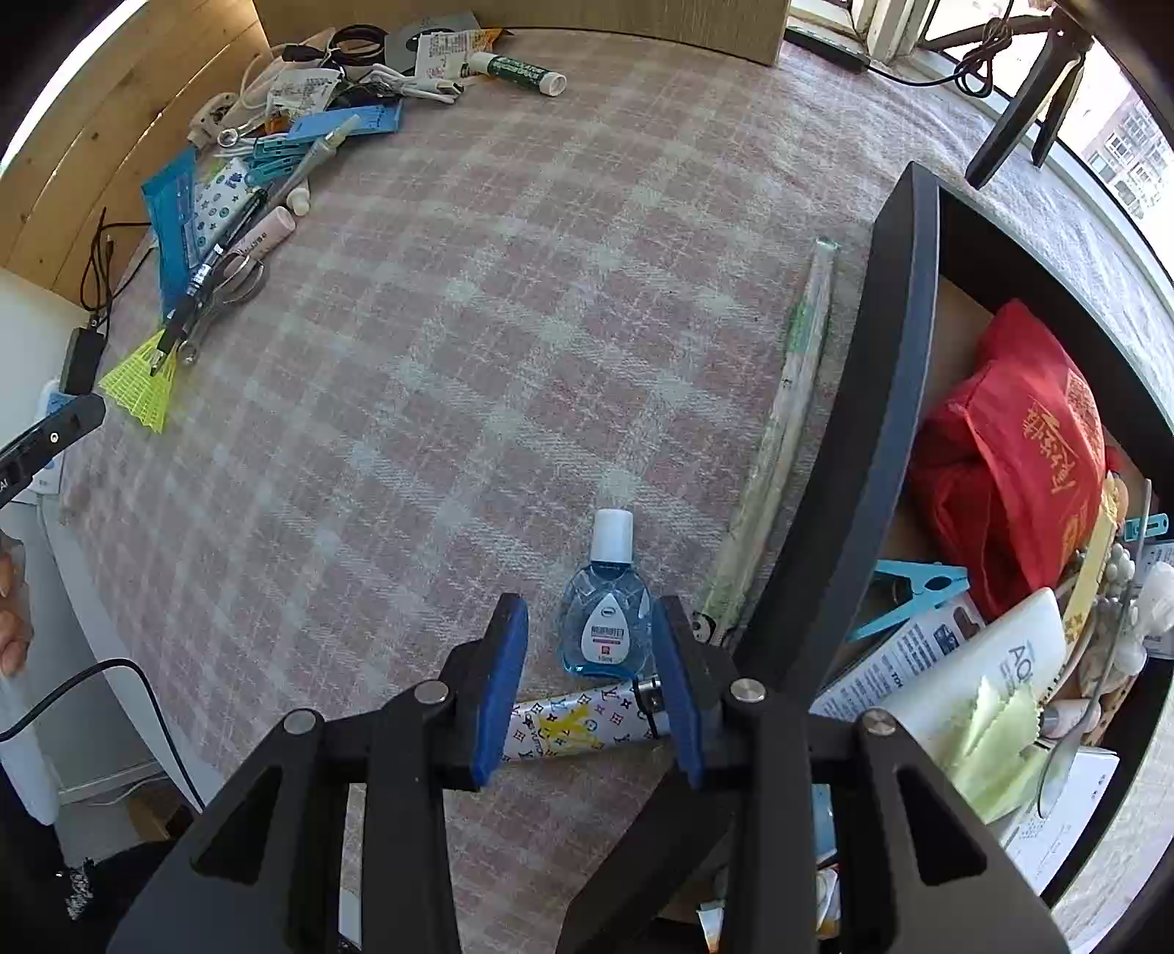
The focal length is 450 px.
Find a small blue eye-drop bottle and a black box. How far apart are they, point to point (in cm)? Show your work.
Small blue eye-drop bottle: pixel (606, 624), depth ≈ 13.5 cm
Black box: pixel (896, 368), depth ≈ 10.3 cm
Difference across the image ≈ 11.2 cm
Depth difference = 13.5 − 10.3 = 3.2 cm
Distance = √(difference across the image² + depth difference²) = √(11.2² + 3.2²) = 11.6 cm
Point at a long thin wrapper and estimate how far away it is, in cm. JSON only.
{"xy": [778, 441], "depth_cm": 14.9}
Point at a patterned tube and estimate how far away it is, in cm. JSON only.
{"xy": [580, 723], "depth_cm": 13.5}
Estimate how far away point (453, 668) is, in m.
0.086
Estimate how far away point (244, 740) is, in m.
0.162
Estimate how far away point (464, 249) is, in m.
0.176
